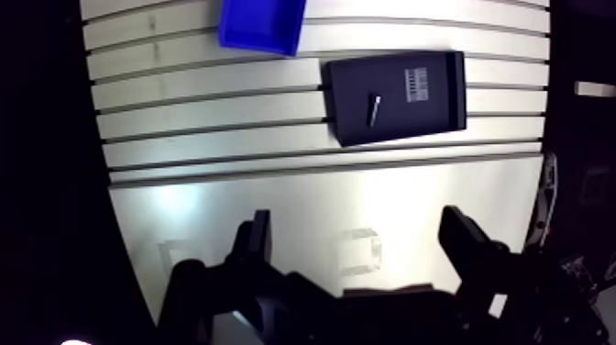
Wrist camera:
The spot at pixel <577, 280> sits 1763 mm from the camera.
The depth of the spot at pixel <189, 142> is 528 mm.
Of the spot at pixel <390, 35> and the spot at pixel <534, 238>, the camera is closer to the spot at pixel <390, 35>.
The camera's distance to the spot at pixel <67, 16> comes out to 987 mm.
The spot at pixel <329, 105> appears at a camera distance of 517 mm.
From the viewpoint of this photo, the spot at pixel <208, 261> is 597 mm away.
Taking depth into account, the spot at pixel <189, 142> and the spot at pixel <208, 261> are 215 mm apart.
